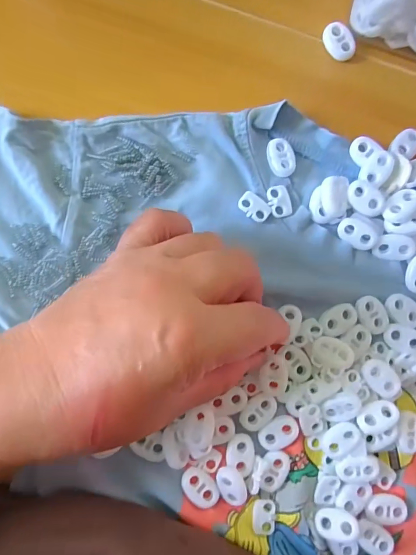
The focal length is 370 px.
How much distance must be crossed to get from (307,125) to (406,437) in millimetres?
183

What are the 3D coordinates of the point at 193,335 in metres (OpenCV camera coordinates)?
(-0.005, 0.021, 0.136)

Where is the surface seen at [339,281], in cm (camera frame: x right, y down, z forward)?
(7.5, 0.2, 21.2)

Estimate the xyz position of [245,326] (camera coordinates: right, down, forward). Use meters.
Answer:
(0.016, 0.020, 0.154)

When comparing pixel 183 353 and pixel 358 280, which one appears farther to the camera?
pixel 358 280

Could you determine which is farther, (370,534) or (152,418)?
(370,534)

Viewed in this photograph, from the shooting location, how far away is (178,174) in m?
0.211

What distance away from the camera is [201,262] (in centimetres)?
15.6

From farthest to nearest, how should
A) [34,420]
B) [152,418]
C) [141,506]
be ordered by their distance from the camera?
1. [141,506]
2. [152,418]
3. [34,420]

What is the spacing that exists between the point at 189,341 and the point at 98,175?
0.122m

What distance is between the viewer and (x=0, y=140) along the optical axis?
0.674ft

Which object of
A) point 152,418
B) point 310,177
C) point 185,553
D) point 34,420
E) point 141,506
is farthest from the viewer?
point 310,177

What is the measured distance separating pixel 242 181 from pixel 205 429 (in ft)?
0.447

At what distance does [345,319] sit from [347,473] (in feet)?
0.269

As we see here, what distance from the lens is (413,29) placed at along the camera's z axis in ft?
0.668

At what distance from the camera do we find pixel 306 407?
0.199 meters

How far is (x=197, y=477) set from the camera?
19.8cm

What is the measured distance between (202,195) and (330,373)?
0.396ft

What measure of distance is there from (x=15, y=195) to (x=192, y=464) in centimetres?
17.7

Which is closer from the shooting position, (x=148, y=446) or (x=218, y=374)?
(x=218, y=374)

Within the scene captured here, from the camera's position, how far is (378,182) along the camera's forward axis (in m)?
0.208

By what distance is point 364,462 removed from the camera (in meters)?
0.197

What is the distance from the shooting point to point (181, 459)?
192 millimetres
